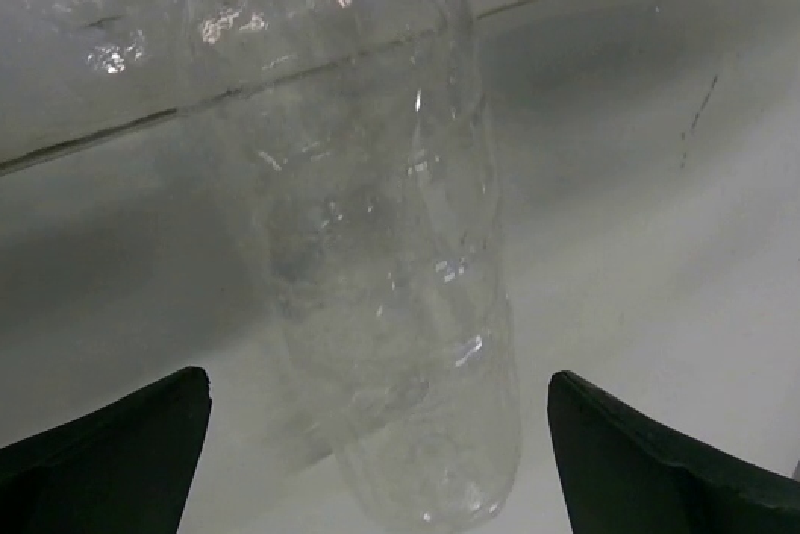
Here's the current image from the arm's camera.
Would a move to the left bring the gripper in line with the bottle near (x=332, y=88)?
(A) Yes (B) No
(A)
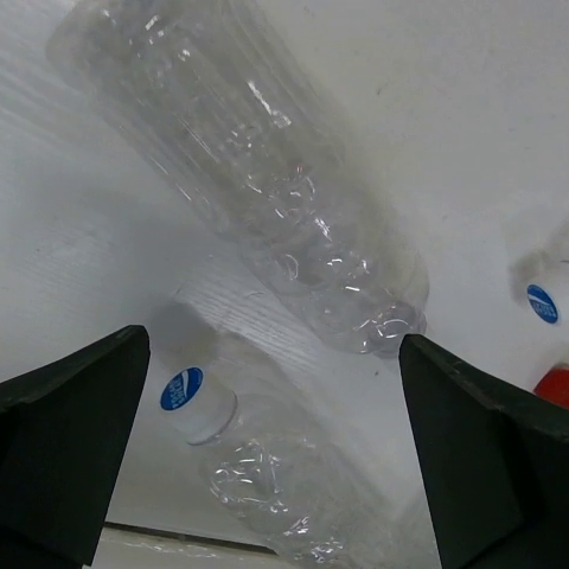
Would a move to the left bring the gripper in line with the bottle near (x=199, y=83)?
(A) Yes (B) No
(A)
